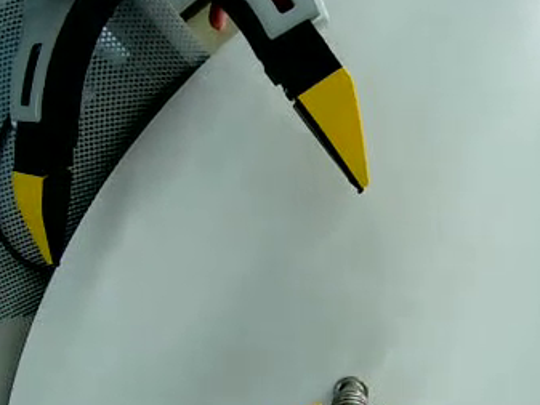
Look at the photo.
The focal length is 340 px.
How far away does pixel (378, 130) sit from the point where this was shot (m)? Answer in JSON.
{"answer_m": 0.182}

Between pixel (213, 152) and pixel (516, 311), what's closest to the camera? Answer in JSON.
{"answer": "pixel (516, 311)"}

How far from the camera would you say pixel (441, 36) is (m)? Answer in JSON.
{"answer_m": 0.199}

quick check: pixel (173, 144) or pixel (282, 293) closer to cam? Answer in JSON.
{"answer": "pixel (282, 293)"}

